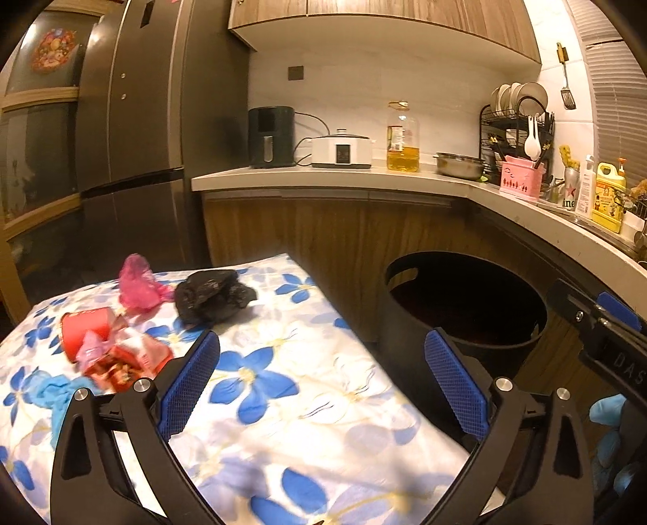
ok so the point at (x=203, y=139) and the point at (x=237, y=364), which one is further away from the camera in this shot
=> the point at (x=203, y=139)
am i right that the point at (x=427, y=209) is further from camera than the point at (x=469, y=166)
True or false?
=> false
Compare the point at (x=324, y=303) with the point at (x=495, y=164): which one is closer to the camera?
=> the point at (x=324, y=303)
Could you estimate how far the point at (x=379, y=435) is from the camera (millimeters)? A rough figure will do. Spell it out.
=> one hundred seventy-nine millimetres
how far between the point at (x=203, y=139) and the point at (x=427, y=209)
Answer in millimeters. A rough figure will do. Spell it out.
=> eight hundred ninety-five millimetres
